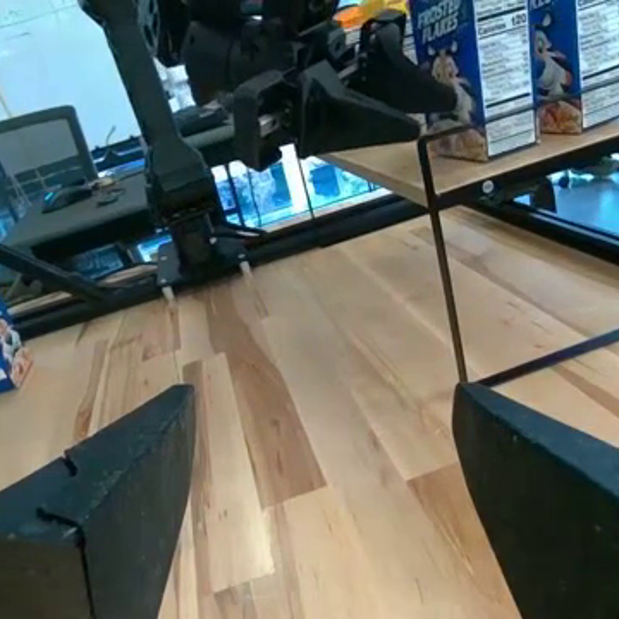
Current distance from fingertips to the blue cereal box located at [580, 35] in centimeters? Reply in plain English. Something like 34.9 cm.
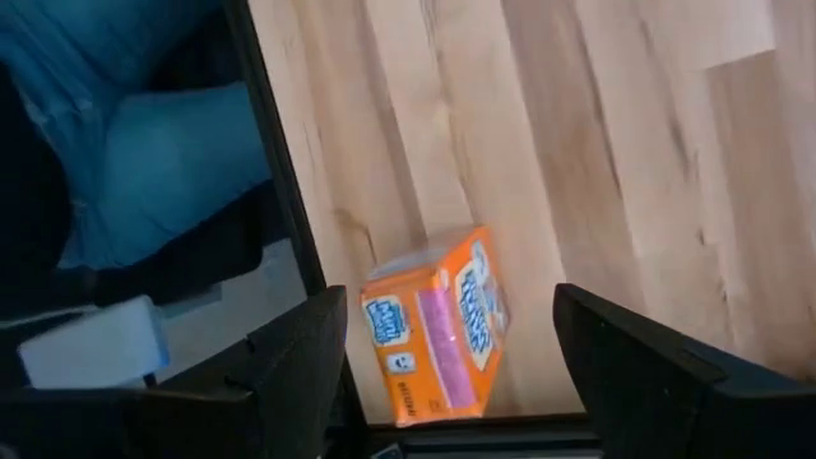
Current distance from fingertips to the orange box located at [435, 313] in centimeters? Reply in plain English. Something like 7.2 cm.
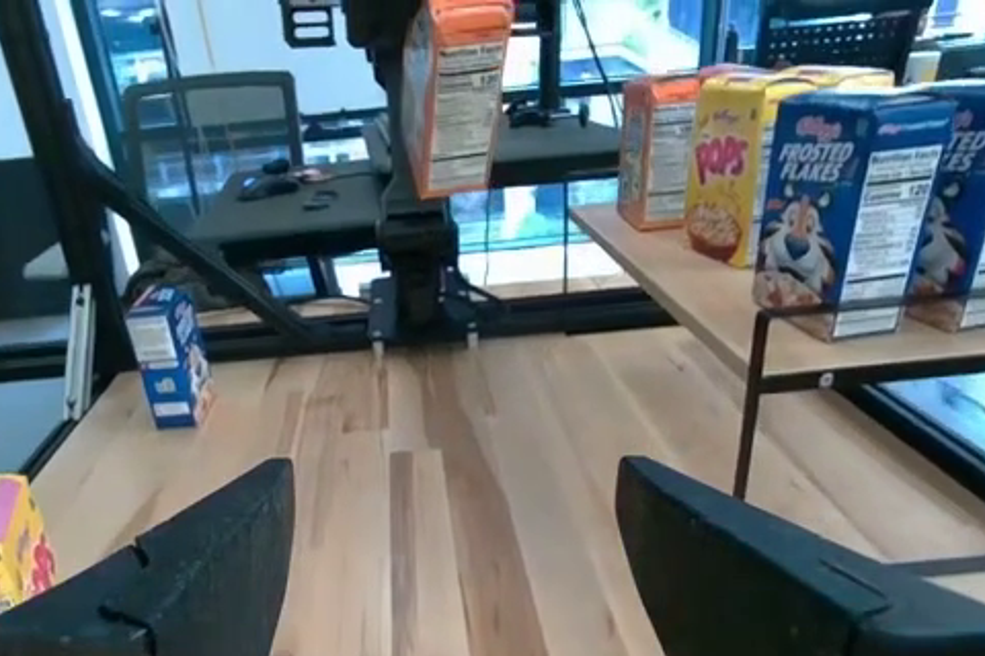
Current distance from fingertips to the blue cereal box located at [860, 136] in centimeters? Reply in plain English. Something like 32.9 cm.
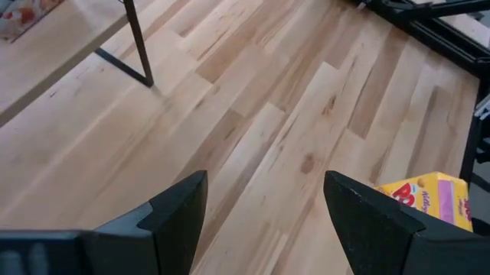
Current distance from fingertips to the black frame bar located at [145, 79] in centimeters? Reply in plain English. Something like 33.8 cm.
